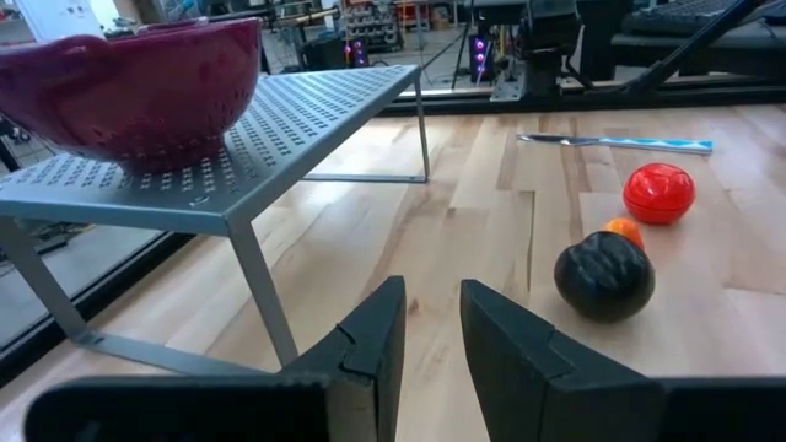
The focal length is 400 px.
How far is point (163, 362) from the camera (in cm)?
28.4
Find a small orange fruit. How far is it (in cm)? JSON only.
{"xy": [620, 222], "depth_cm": 31.3}
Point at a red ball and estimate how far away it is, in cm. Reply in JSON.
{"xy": [658, 194], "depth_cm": 33.5}
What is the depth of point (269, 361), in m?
0.274
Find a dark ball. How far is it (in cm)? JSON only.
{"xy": [604, 271], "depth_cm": 24.3}
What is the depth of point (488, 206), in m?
0.415
